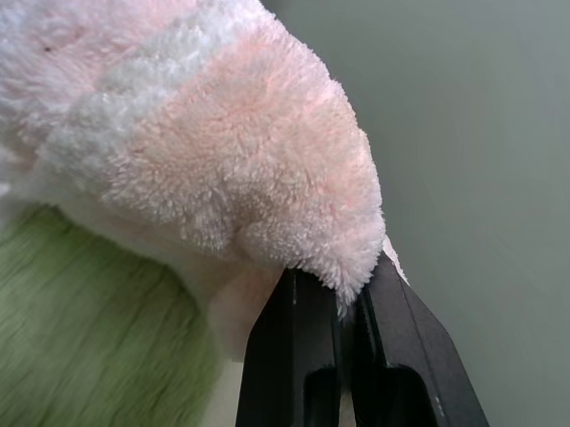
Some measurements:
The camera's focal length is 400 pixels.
Camera-to-point column 197, row 247 range?
~7.9 centimetres
What's the range from the camera to point column 241, row 37?
~7.5 centimetres
how far point column 84, row 144 from point column 229, row 260
~3.5 centimetres
what depth is point column 71, row 89 at
~7.5 centimetres
What depth would a depth sensor at the camera report for point column 303, row 223?
~7.2 centimetres
what's the real distance point column 303, row 223 to point column 197, row 247
~2.2 centimetres
what depth is point column 84, row 144 at
~7.1 centimetres
